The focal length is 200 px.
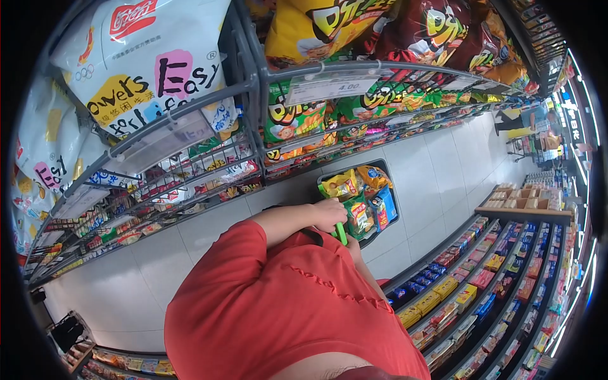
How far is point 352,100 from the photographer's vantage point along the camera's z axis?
1.356 ft

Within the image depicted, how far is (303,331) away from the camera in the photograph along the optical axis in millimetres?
185

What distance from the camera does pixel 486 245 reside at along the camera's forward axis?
50.17 inches

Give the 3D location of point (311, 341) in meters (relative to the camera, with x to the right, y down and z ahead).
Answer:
(0.003, 0.169, 0.175)

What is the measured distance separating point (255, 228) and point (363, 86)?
0.30m

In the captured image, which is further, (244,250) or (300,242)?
(300,242)

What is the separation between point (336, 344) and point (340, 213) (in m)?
0.40

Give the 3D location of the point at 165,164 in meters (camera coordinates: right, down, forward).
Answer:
(-0.430, -0.088, 0.464)

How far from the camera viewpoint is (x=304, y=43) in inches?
5.76

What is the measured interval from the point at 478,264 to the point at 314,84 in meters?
1.95

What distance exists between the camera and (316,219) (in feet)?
1.68

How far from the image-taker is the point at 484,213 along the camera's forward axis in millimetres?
1750

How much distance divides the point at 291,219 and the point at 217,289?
282 mm

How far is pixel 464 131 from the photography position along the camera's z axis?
71.07 inches

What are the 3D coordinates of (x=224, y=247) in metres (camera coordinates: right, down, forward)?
(-0.131, 0.085, 0.278)

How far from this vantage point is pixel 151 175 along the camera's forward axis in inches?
20.54

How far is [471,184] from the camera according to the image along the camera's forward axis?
188.1cm

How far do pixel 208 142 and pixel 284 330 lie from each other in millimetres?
401

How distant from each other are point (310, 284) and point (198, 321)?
162mm
